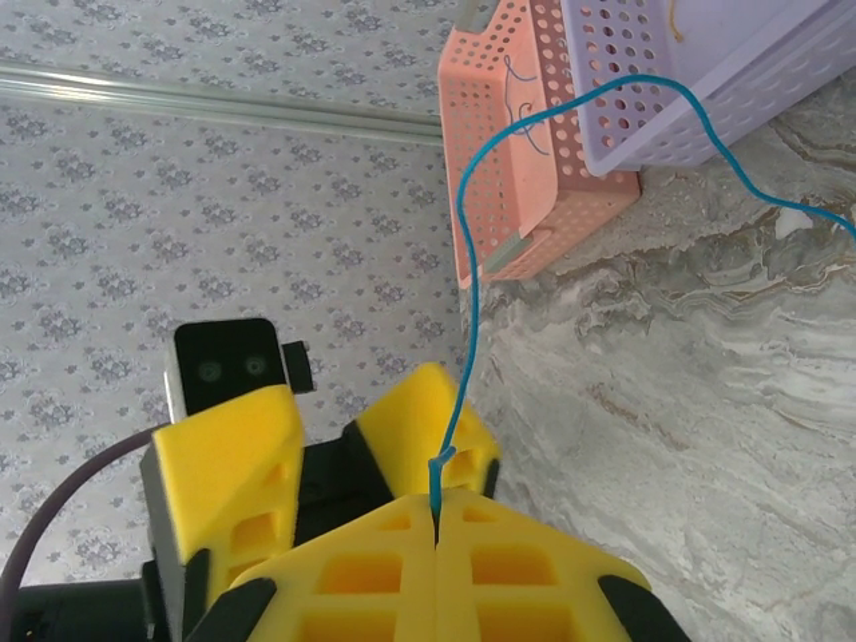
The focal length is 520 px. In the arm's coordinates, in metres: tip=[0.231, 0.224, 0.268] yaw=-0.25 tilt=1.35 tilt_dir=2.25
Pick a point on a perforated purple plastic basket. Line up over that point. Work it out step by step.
Perforated purple plastic basket: at (751, 56)
Going straight down, the gripper lands: right of the image
Offset right in the image ≈ -0.062 m
Offset up in the image ≈ 0.169 m
Image right, in the arm's axes = (cos(yaw), sin(yaw)) = (cos(-0.25), sin(-0.25)) = (0.969, -0.247)
Image up, in the arm's axes = (-sin(yaw), cos(yaw)) = (0.247, 0.969)
Move = offset right × image right + offset up × image up = -0.062 × (0.969, -0.247) + 0.169 × (0.247, 0.969) = (-0.018, 0.179) m
Goal = tip + move = (0.231, 0.224) + (-0.018, 0.179) = (0.213, 0.403) m
Distance to move = √((-0.018)² + 0.179²) = 0.180 m
Lined up before the move (within 0.02 m)? 0.180 ≥ 0.02, so no
